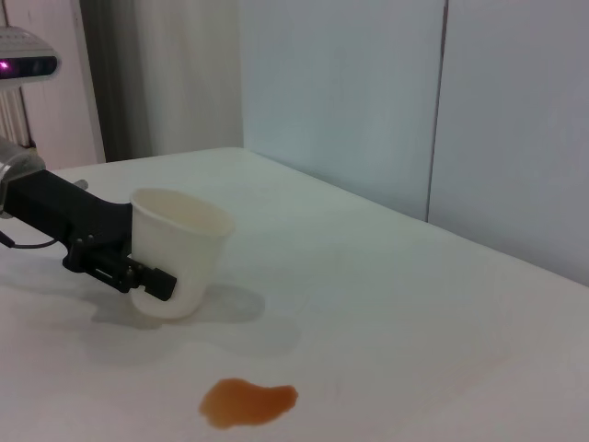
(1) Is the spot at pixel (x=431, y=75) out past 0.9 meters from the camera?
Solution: no
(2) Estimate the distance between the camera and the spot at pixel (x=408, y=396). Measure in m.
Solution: Its depth is about 0.35 meters.
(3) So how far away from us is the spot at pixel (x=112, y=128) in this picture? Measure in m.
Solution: The spot at pixel (x=112, y=128) sits about 1.89 meters away.
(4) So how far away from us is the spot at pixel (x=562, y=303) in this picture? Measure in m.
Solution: 0.47 meters or so.
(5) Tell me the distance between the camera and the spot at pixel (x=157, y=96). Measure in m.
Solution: I'd estimate 1.55 meters.
